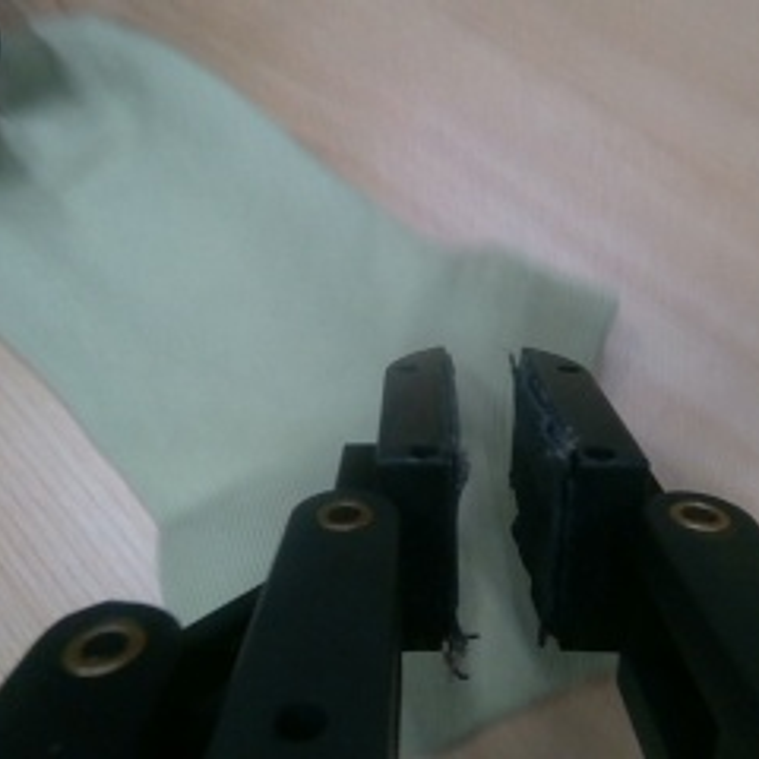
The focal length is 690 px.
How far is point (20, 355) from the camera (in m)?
0.147
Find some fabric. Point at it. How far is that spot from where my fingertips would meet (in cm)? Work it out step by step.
Where the fingertips would meet: at (467, 432), depth ≈ 11.2 cm
Fabric: at (203, 286), depth ≈ 14.7 cm
Forward = object depth − fingertip depth = 14.7 − 11.2 = 3.5 cm
Right of the fingertips ≈ -5.3 cm
Down from the fingertips ≈ -2.9 cm
Distance = √(forward² + right² + down²) = √(3.5² + (-5.3)² + (-2.9)²) = 7.0 cm
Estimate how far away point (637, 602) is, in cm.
7.4
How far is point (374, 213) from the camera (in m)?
0.151
